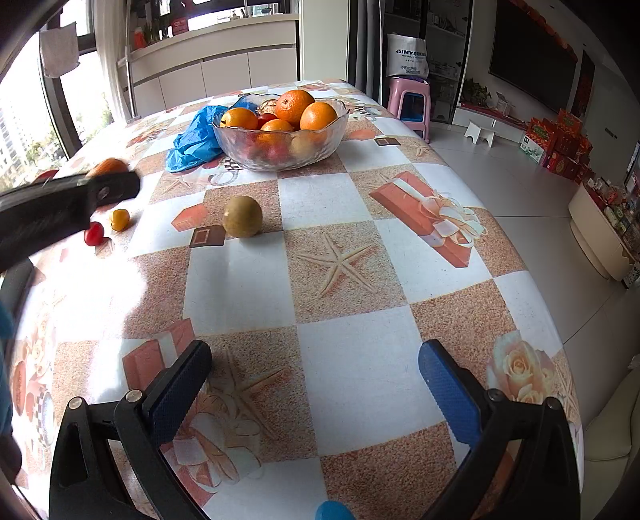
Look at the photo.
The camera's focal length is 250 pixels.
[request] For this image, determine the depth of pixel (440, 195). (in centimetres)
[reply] 17.7cm
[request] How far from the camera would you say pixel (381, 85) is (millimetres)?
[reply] 1130mm
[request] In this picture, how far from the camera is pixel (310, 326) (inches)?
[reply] 4.8in
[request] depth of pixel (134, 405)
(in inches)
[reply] 2.2in
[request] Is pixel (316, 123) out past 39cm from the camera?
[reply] no
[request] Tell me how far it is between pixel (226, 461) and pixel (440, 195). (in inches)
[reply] 9.0in
